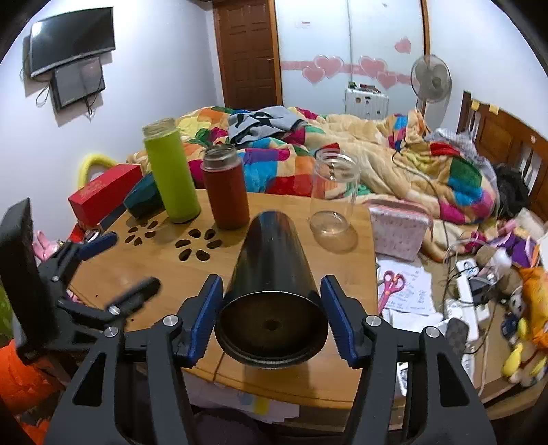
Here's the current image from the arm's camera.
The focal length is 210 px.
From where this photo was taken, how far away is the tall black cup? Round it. 0.11m.
